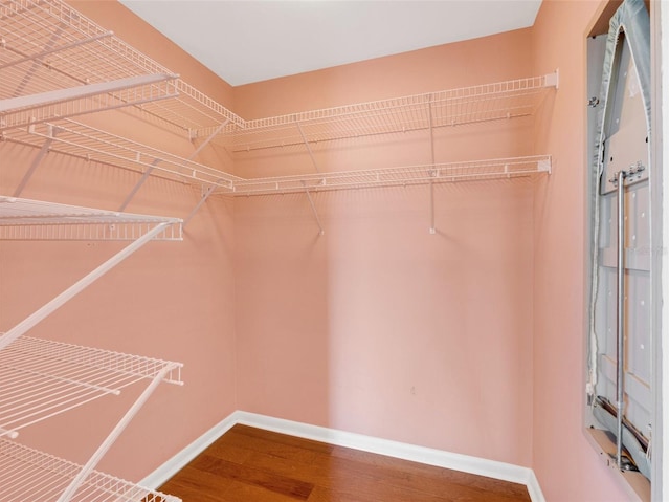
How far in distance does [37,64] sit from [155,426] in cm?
172

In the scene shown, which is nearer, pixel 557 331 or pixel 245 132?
pixel 557 331

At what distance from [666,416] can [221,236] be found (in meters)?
2.14

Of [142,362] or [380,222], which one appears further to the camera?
[380,222]

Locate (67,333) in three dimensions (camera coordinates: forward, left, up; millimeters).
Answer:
(1290, 1120, -347)

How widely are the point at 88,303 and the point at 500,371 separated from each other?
2084 millimetres

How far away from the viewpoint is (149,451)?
1.61 meters

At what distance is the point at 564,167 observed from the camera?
3.95 ft

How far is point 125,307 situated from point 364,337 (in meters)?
1.32

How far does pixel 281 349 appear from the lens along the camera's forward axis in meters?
2.15

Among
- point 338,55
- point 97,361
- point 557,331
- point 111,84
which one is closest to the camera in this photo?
point 111,84

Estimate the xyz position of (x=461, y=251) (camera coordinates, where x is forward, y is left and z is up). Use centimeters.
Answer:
(176, -72, 0)

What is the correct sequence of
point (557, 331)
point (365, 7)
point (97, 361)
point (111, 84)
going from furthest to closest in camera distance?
point (365, 7) → point (557, 331) → point (97, 361) → point (111, 84)

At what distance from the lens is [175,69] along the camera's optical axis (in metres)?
1.78

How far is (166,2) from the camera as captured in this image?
1484 mm

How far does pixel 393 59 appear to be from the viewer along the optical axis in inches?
73.8

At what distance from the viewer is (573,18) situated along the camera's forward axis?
1.10 metres

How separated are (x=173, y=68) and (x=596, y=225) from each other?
7.01ft

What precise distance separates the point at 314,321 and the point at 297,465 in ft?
2.72

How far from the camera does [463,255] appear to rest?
176 centimetres

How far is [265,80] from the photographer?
7.07ft

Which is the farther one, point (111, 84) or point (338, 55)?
point (338, 55)

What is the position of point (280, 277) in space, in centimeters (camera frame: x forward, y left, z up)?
(215, 38, -18)
